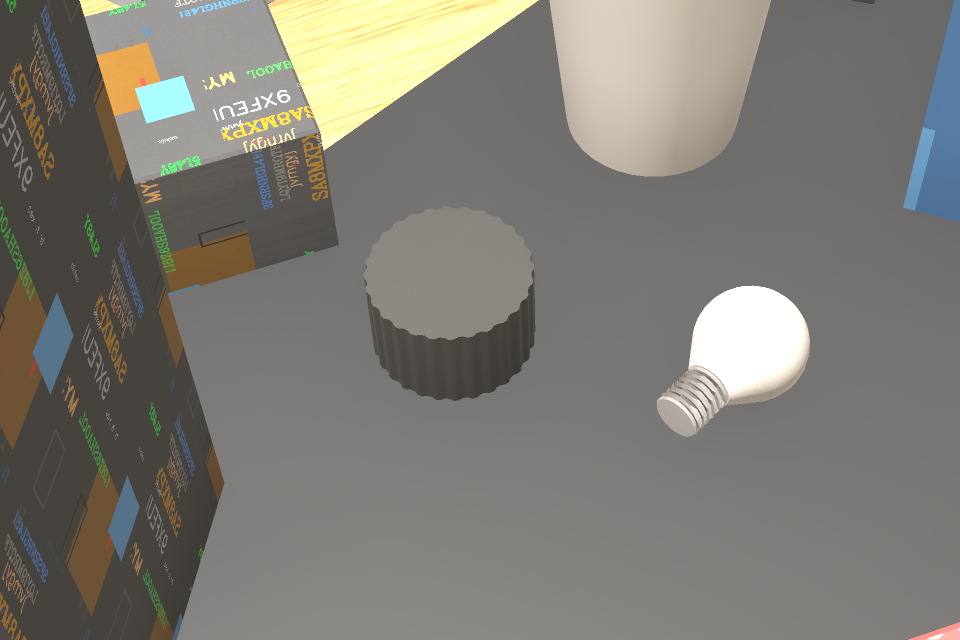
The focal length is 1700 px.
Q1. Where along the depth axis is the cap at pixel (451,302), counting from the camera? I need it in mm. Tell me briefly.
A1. It's about 394 millimetres away.

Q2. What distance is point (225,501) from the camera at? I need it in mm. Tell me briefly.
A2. The camera is 393 millimetres from point (225,501).

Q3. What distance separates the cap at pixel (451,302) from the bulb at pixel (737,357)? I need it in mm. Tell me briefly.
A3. Close to 67 millimetres.

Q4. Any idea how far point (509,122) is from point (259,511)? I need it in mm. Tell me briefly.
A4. My estimate is 134 millimetres.

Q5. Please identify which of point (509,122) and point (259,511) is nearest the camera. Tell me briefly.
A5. Point (259,511) is nearer the lens.

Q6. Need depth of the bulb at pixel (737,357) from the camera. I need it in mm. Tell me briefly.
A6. 385 millimetres, roughly.

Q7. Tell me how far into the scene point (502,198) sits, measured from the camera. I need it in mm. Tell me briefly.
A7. Looks like 446 millimetres.

